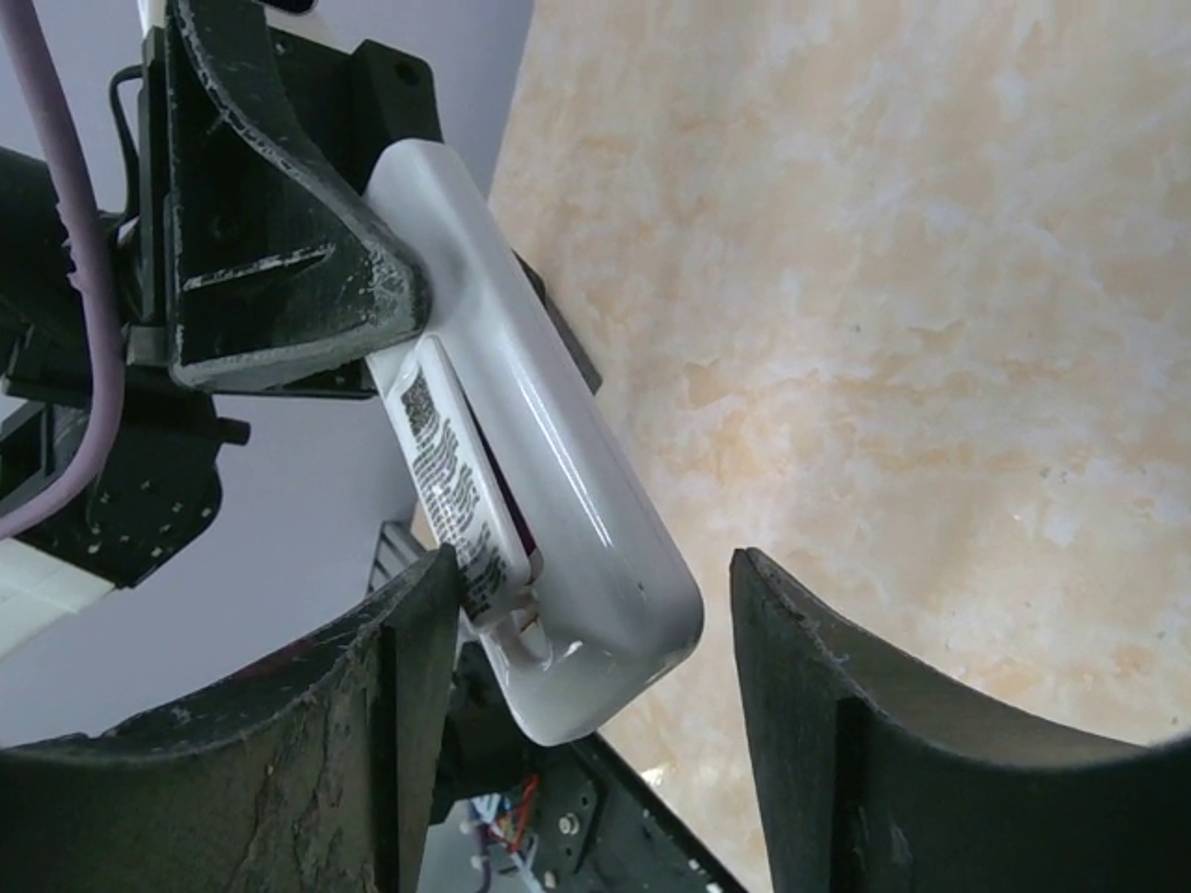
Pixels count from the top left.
Input: What's the depth of the remote in this frame?
Output: 5.6 inches.
Input: Compared to 3 inches, is the remote wider? True or false?
Output: False.
